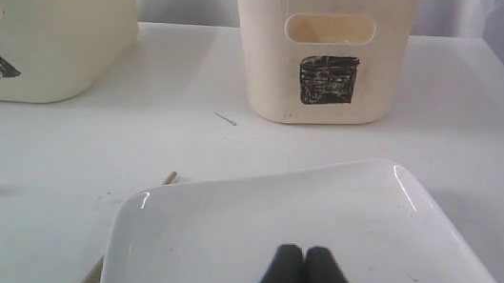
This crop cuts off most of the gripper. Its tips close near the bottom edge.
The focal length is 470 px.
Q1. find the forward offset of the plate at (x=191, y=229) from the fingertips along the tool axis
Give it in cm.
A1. about 21.6 centimeters

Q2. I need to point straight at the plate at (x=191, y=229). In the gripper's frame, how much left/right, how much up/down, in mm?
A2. left: 83 millimeters, down: 109 millimeters

